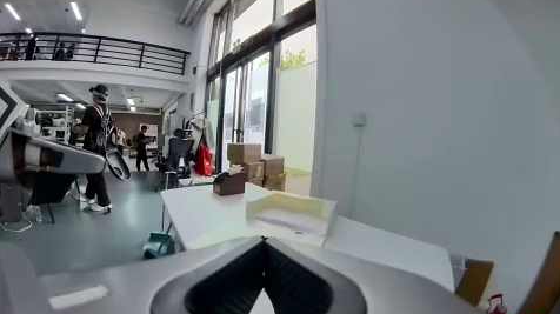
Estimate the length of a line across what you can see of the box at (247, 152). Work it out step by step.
Actual span ≈ 32.5 cm
Edges: (227, 152), (261, 152)
Apparent span = 261 - 227 = 34 px
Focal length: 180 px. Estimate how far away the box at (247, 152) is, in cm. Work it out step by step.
Depth = focal length × actual span / apparent span = 180 × 32.5 / 34 = 172.1 cm
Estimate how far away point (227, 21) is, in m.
3.532
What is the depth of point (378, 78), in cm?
103.4
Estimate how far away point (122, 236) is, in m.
1.486
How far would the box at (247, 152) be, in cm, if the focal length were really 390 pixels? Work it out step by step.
Depth = focal length × actual span / apparent span = 390 × 32.5 / 34 = 372.8 cm
